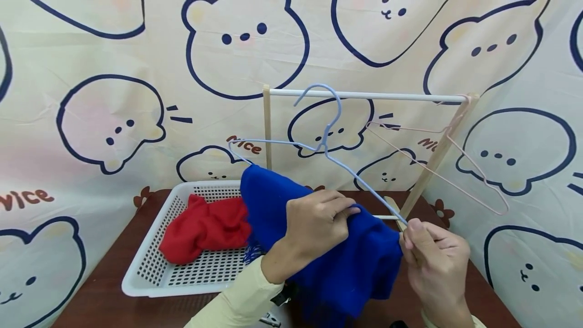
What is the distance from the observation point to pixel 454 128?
0.490m

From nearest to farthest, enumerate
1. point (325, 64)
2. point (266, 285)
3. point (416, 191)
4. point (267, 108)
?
1. point (266, 285)
2. point (267, 108)
3. point (325, 64)
4. point (416, 191)

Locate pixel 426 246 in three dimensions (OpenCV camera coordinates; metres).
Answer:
(0.149, 0.105, 0.251)

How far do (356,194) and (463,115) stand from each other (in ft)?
1.517

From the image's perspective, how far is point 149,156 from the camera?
2.229 feet

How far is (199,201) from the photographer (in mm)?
628

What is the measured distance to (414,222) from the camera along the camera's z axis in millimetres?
259

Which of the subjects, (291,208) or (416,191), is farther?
(416,191)

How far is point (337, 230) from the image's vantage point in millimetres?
289

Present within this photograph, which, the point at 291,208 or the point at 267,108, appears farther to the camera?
the point at 267,108

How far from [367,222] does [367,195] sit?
22.25 inches

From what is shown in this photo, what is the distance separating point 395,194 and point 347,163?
263 mm

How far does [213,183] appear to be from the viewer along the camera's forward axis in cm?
69.3

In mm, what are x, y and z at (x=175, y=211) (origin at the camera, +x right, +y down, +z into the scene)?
(-340, 147, 610)

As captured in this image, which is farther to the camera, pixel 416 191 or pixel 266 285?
pixel 416 191

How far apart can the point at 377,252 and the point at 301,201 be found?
135mm

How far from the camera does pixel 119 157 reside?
56.4 centimetres

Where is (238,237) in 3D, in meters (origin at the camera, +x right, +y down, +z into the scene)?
(-0.151, 0.210, 0.565)

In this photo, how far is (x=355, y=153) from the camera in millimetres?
737

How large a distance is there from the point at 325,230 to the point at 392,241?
105 mm

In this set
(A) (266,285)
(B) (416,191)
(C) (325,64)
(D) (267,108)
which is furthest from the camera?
(B) (416,191)

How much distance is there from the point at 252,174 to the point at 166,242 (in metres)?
0.317

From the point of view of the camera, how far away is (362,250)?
0.322 meters
